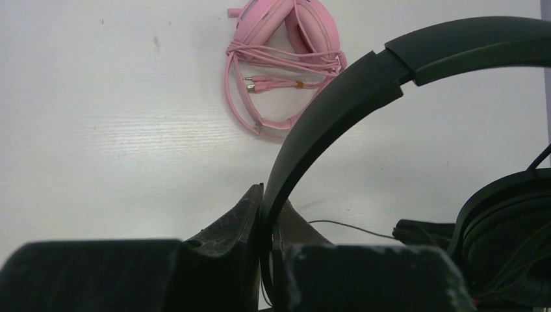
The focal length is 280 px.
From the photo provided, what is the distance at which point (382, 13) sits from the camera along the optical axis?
0.528 meters

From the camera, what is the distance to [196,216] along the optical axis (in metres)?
0.429

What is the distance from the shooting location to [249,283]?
0.075m

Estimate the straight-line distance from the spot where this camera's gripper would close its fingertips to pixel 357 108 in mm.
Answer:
85

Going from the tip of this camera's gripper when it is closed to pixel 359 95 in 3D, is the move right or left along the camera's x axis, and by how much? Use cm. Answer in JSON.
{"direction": "right", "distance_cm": 2.6}

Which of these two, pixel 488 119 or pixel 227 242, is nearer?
pixel 227 242

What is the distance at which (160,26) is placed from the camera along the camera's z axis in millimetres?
419

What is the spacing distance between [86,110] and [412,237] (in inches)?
17.49

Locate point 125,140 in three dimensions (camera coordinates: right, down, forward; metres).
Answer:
(-0.221, -0.027, 0.404)

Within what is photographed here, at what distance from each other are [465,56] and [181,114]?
0.408 metres

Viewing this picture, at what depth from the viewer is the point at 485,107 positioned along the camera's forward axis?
1.954 ft

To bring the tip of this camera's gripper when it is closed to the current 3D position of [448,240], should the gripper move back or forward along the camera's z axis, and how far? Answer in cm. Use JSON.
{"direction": "forward", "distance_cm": 11.2}

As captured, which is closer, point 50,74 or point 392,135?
point 50,74

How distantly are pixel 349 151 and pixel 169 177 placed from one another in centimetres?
30.5

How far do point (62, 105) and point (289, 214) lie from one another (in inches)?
16.64

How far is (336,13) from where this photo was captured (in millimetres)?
501

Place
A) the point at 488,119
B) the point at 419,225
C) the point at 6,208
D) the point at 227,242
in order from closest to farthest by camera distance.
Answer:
the point at 227,242 → the point at 419,225 → the point at 6,208 → the point at 488,119

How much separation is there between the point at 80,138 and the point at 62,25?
0.512 feet

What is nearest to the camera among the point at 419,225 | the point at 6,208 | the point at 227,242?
the point at 227,242

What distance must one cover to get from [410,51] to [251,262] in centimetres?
7.2

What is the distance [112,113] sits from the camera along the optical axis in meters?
0.399

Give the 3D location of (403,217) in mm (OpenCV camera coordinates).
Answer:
(237, 111, 534)

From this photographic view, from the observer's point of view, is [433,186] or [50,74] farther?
[433,186]

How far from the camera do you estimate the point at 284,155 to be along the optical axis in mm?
94

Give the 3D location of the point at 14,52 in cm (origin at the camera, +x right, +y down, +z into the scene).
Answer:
(-34.9, -14.0, 36.8)

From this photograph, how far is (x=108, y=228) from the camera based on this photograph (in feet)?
1.297

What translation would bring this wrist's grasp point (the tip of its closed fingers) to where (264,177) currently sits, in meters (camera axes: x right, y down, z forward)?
(-0.019, 0.014, 0.308)
